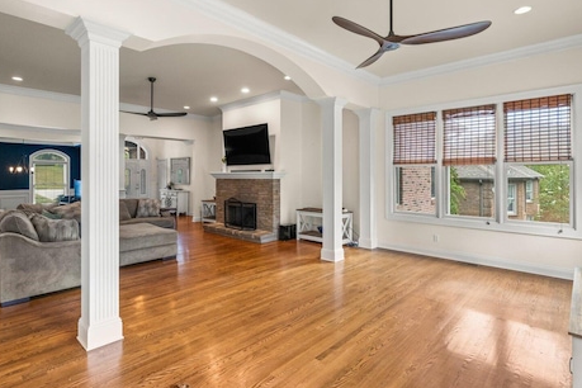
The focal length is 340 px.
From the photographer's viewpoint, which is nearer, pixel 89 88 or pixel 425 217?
pixel 89 88

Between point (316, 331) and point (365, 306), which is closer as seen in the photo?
point (316, 331)

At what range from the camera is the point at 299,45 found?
4.25 m

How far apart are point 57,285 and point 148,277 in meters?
1.04

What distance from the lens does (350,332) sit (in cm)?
304

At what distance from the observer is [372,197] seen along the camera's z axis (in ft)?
20.2

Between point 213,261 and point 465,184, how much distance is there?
4119mm

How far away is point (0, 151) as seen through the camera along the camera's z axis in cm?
986

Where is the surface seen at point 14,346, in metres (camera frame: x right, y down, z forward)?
(-2.19, 1.20, 2.59)

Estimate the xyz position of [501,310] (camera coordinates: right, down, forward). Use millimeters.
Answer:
(2079, 1142, 3640)

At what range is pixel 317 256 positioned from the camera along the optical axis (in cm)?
569

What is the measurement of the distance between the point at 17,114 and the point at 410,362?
7.56 m

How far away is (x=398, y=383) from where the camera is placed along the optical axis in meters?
2.36

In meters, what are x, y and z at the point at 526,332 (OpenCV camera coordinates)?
(2.00, 1.17, 3.15)

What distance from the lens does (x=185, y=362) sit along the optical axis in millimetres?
2485

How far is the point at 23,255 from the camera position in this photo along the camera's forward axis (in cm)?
345

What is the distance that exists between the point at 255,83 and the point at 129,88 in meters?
2.47

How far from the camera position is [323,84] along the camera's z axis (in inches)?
189

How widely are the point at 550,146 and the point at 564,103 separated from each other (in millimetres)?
564

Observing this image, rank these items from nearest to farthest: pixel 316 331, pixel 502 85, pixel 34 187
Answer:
1. pixel 316 331
2. pixel 502 85
3. pixel 34 187

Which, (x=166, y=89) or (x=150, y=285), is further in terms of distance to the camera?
(x=166, y=89)

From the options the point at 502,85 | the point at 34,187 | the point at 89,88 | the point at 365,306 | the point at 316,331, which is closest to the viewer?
the point at 89,88

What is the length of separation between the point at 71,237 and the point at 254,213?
3.99 m
